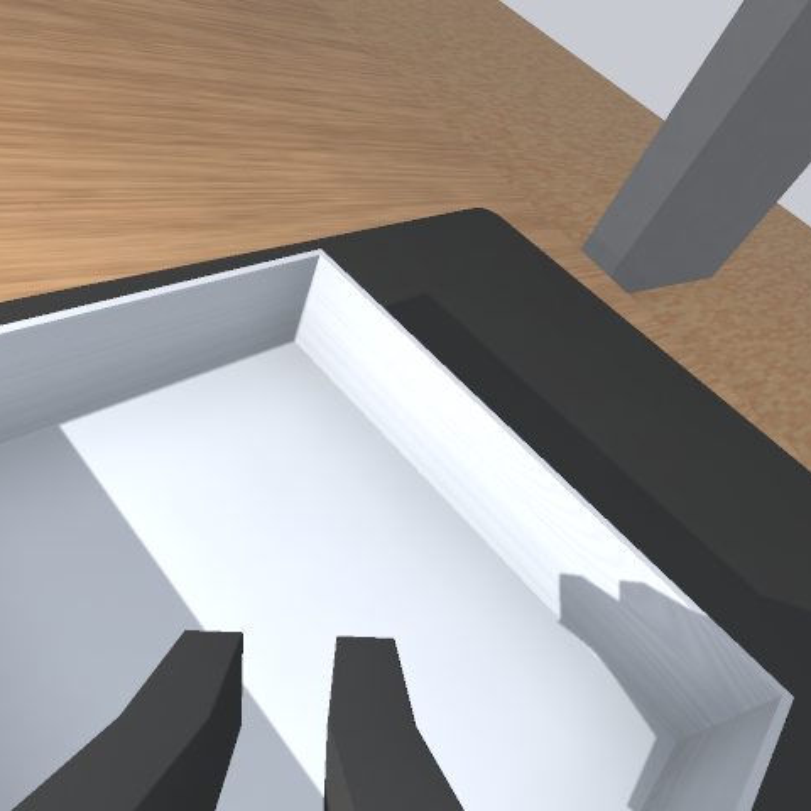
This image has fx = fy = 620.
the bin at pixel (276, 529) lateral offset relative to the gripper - 2.3 cm to the left
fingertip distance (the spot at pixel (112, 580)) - 12.5 cm
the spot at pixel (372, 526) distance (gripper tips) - 14.9 cm
